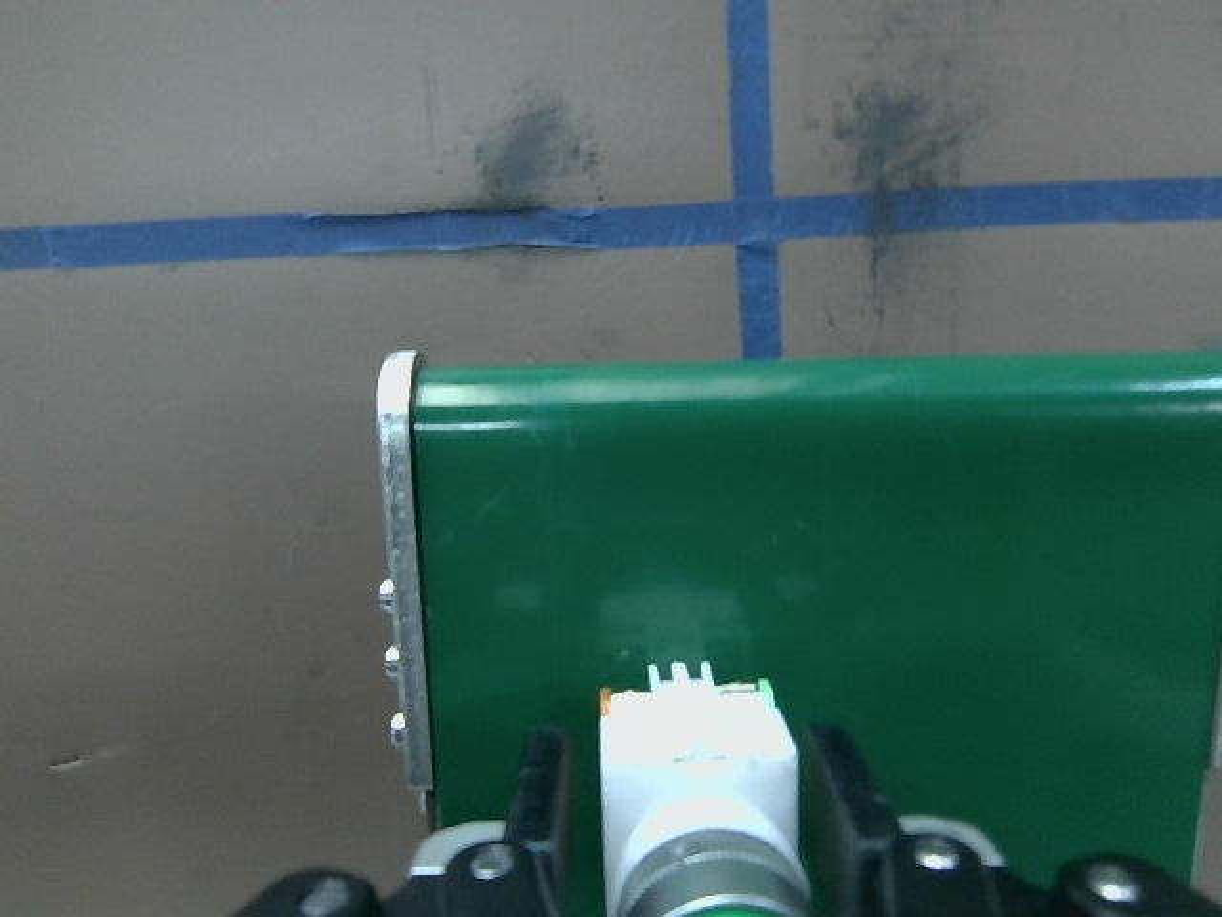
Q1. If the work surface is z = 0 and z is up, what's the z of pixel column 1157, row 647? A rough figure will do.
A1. Its height is 71 millimeters.

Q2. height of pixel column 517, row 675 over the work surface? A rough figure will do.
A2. Its height is 70 millimeters.

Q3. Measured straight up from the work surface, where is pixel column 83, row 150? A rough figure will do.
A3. Its height is 0 millimeters.

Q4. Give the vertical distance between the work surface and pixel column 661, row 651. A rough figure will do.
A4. It's 70 millimeters up.

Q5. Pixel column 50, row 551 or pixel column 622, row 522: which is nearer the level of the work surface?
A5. Pixel column 50, row 551 is lower.

